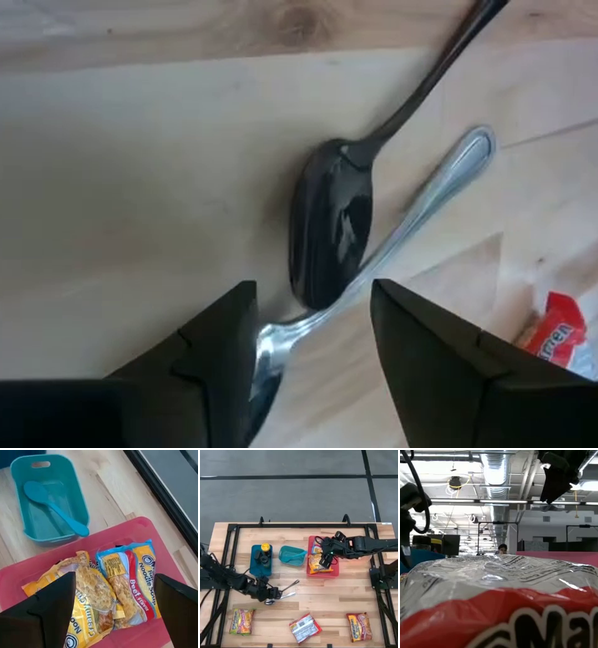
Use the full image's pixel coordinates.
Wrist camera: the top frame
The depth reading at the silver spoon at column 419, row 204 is 15.5 centimetres.
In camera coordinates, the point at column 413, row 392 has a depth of 8.2 centimetres.
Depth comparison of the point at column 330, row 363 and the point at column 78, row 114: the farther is the point at column 330, row 363.
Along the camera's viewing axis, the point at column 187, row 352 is 6.5 centimetres out.
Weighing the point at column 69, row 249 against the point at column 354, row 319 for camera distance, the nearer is the point at column 69, row 249.
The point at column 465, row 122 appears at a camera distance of 16.4 centimetres.
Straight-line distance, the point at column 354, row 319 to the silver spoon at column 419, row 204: 5.0 centimetres.
